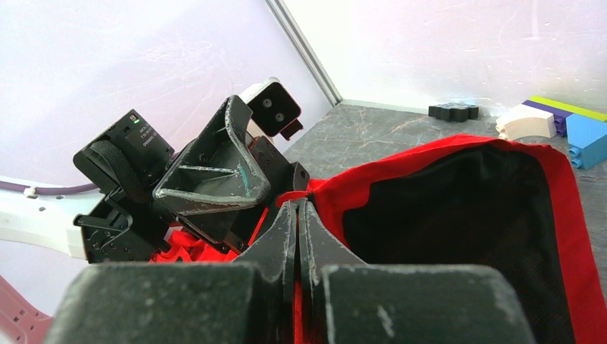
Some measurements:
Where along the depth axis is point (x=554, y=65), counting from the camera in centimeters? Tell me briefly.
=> About 36.3 cm from the camera.
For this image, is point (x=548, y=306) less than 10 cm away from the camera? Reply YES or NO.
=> NO
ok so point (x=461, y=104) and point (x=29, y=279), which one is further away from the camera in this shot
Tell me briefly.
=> The more distant is point (x=29, y=279).
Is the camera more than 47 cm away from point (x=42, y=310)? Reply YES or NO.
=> YES
